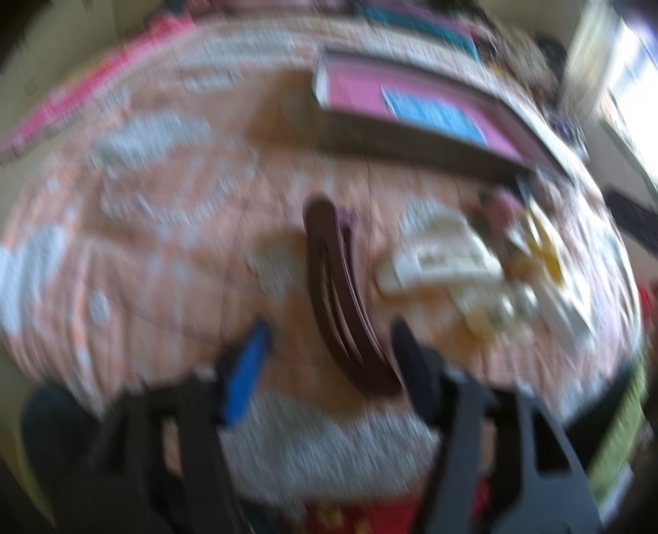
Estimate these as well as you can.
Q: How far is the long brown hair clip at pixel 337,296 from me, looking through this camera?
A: 114 mm
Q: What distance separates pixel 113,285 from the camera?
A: 114 mm
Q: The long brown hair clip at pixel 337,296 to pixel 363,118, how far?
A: 119 mm
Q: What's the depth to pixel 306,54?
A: 308 mm
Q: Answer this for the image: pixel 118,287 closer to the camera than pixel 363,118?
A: yes
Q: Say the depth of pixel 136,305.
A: 113 mm
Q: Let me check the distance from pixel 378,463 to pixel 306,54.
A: 495 mm
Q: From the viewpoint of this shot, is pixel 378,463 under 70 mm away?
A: no
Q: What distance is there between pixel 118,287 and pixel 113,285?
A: 5 mm
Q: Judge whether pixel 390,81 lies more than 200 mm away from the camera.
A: yes
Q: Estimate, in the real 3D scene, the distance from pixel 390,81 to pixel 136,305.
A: 379 mm
